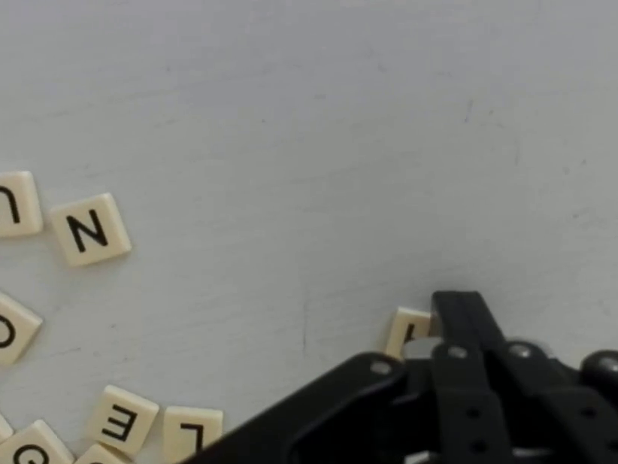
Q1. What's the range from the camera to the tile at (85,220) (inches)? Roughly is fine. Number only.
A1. 7

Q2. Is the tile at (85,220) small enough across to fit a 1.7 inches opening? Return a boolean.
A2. True

